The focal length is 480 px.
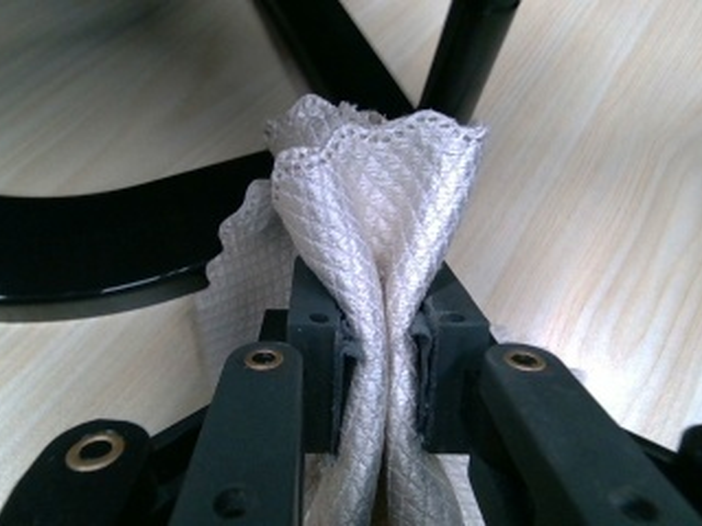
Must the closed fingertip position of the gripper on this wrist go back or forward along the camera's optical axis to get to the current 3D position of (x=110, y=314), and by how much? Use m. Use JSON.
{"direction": "forward", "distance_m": 0.030}

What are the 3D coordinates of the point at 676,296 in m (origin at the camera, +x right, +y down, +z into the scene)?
(0.113, 0.012, 0.172)

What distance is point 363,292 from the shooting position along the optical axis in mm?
81

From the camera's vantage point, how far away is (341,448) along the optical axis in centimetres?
7.9

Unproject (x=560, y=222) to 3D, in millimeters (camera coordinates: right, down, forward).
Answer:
(78, -15, 182)

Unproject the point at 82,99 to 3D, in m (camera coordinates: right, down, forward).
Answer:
(-0.108, -0.066, 0.184)

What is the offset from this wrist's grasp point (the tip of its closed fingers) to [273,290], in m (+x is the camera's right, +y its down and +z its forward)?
(-0.023, -0.001, 0.004)

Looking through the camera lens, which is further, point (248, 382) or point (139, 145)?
point (139, 145)

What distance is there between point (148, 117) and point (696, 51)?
261 mm

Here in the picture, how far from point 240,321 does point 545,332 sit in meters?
0.099

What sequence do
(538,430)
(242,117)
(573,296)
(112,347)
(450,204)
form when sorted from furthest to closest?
(242,117), (573,296), (112,347), (450,204), (538,430)

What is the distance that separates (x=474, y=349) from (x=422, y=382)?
1.0 cm

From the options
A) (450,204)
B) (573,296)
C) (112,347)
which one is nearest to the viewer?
(450,204)

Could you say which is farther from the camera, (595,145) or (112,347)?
(595,145)

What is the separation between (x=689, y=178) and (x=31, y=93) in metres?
0.269

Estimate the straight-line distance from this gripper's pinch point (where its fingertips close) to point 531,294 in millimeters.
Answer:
78

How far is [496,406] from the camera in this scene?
0.213 feet

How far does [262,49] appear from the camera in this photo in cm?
21.0

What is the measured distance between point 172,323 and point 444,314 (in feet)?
0.319

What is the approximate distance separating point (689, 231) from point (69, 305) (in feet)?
0.722

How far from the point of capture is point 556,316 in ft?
0.533

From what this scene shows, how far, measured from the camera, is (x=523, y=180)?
0.190 m

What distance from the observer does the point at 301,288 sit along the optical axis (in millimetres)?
86

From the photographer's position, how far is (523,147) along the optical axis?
0.198 m

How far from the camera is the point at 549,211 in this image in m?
0.184

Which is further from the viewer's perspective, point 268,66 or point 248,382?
point 268,66

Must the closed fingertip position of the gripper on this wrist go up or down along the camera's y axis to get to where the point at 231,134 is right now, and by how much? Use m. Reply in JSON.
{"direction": "up", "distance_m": 0.058}
